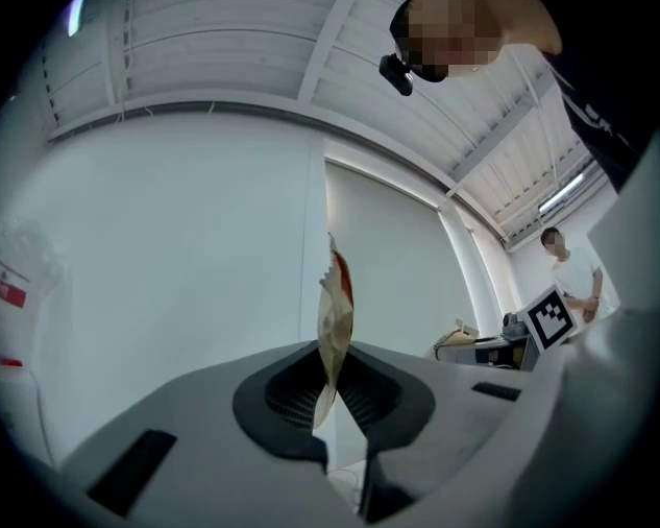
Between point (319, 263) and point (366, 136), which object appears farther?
point (366, 136)

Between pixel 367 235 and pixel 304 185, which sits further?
pixel 367 235

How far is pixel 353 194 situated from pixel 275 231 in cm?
85.7

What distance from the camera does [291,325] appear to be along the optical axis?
414mm

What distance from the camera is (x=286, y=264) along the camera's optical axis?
1.622 feet

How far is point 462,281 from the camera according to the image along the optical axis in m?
1.31

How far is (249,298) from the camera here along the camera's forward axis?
408 millimetres

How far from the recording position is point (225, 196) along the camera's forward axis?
53.4cm

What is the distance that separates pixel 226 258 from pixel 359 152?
140.4cm

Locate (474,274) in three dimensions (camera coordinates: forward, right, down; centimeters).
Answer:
(130.5, 151.9, 11.5)

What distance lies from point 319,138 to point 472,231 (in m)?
2.83

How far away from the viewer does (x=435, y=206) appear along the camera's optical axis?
1.77 meters

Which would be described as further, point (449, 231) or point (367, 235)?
point (449, 231)

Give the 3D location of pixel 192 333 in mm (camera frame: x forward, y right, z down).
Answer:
(312, -357, 180)

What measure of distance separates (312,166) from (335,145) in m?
0.59

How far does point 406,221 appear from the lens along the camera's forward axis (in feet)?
4.29

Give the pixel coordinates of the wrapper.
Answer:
(336,306)

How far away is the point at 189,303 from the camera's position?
0.34 m
